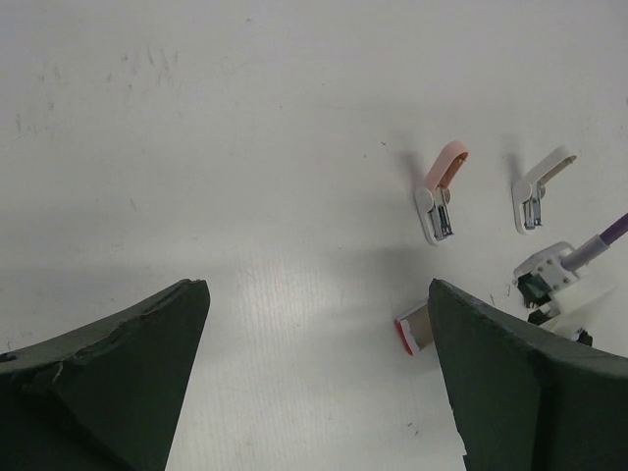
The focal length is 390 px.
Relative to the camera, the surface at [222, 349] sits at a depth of 32.0 cm.
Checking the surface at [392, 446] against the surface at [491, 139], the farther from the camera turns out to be the surface at [491, 139].
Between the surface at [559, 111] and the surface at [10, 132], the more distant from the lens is the surface at [559, 111].
